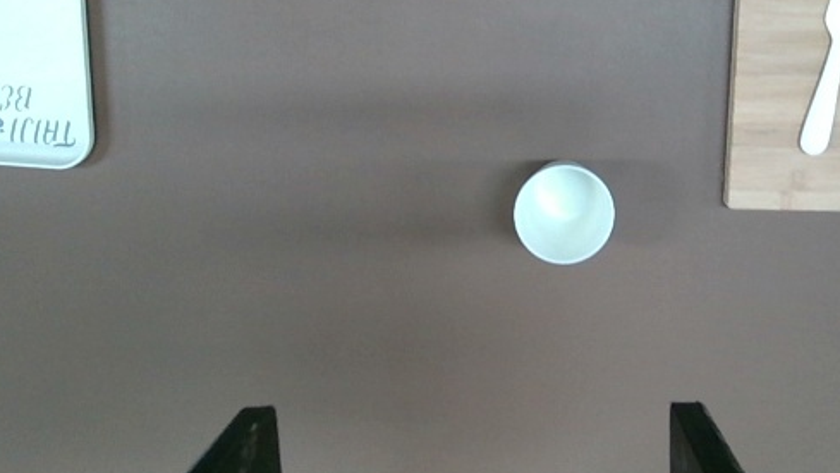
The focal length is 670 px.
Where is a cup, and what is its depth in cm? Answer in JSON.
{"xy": [566, 212], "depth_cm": 57.8}
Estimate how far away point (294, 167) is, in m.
0.594
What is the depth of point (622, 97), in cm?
56.7
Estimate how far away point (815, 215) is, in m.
0.575
